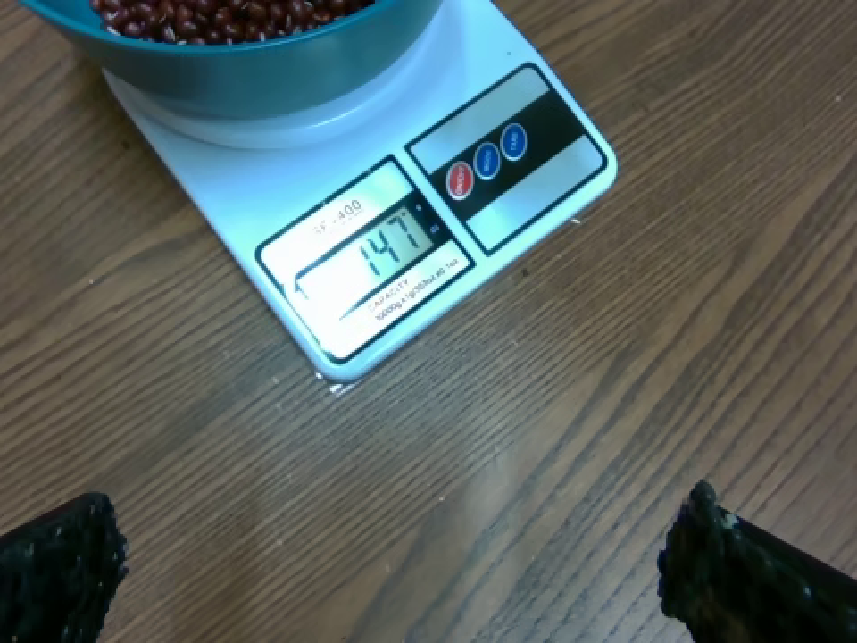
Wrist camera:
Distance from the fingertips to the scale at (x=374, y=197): 158 millimeters.
